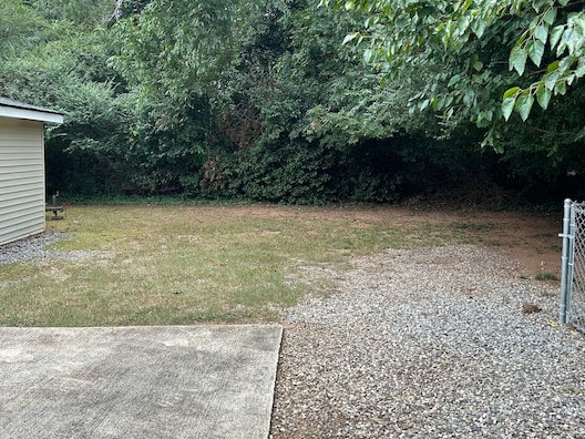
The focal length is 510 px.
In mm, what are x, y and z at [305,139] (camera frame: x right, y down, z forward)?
(311, -1975, 12357)

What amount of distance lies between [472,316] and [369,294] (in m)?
1.02

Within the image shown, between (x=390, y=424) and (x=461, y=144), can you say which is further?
(x=461, y=144)

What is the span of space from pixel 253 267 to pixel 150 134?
771cm

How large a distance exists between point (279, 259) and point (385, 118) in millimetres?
3838

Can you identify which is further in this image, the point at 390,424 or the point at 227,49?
the point at 227,49

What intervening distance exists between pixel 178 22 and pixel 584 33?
9.27 metres

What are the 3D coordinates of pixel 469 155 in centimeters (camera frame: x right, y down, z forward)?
(415, -150, 1196)

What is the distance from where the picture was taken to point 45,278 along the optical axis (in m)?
5.36

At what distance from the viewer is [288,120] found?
39.5 feet

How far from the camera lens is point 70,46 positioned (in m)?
13.1

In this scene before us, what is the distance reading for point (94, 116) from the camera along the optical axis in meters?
12.0

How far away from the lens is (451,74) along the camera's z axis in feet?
14.7

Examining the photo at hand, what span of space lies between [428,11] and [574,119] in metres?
2.96

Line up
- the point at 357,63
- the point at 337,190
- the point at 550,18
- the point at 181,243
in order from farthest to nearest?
the point at 337,190
the point at 357,63
the point at 181,243
the point at 550,18

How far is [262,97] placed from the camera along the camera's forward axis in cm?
1209

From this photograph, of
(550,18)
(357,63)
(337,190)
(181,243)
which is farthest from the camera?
(337,190)

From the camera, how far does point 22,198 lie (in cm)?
767

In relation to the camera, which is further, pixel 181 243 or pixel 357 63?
pixel 357 63

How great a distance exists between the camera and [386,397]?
282 centimetres

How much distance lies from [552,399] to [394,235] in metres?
5.81

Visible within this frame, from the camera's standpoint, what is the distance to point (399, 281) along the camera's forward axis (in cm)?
548

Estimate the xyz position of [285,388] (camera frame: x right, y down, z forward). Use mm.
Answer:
(-42, 962, 2919)
